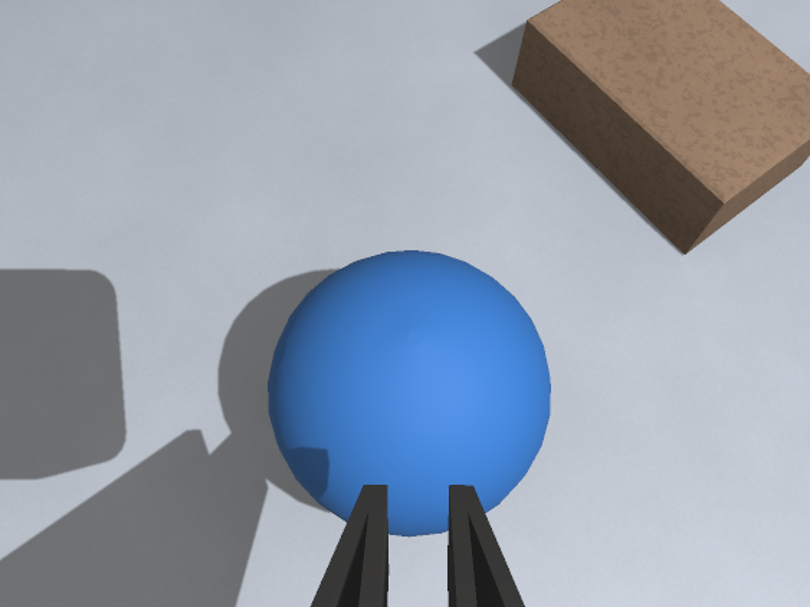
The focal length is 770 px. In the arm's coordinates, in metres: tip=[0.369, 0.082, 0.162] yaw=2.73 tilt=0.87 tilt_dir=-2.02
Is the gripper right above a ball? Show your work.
Ball: pixel (409, 387)
Where the gripper would land if lowered straight down: (399, 587)
Gap right in the picture ≈ 0.000 m
Gap up in the picture ≈ 0.026 m
Picture right, in the arm's axes = (cos(yaw), sin(yaw)) = (cos(2.73), sin(2.73)) = (-0.916, 0.400)
Picture up, in the arm's axes = (-sin(yaw), cos(yaw)) = (-0.400, -0.916)
Move = gap right × picture right + gap up × picture up = 0.000 × (-0.916, 0.400) + 0.026 × (-0.400, -0.916) = (-0.010, -0.024) m
New position = tip + move = (0.369, 0.082) + (-0.010, -0.024) = (0.359, 0.058) m
Length of the move = √((-0.010)² + (-0.024)²) = 0.026 m
Lined up (within 0.02 m)? 0.026 ≥ 0.02, so no
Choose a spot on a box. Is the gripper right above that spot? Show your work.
Box: pixel (672, 95)
Where the gripper would land if lowered straight down: (399, 587)
Gap right in the picture ≈ 0.067 m
Gap up in the picture ≈ 0.114 m
Picture right, in the arm's axes = (cos(yaw), sin(yaw)) = (cos(2.73), sin(2.73)) = (-0.916, 0.400)
Picture up, in the arm's axes = (-sin(yaw), cos(yaw)) = (-0.400, -0.916)
Move = gap right × picture right + gap up × picture up = 0.067 × (-0.916, 0.400) + 0.114 × (-0.400, -0.916) = (-0.107, -0.078) m
New position = tip + move = (0.369, 0.082) + (-0.107, -0.078) = (0.262, 0.004) m
Length of the move = √((-0.107)² + (-0.078)²) = 0.132 m
Lined up (within 0.02 m)? 0.132 ≥ 0.02, so no
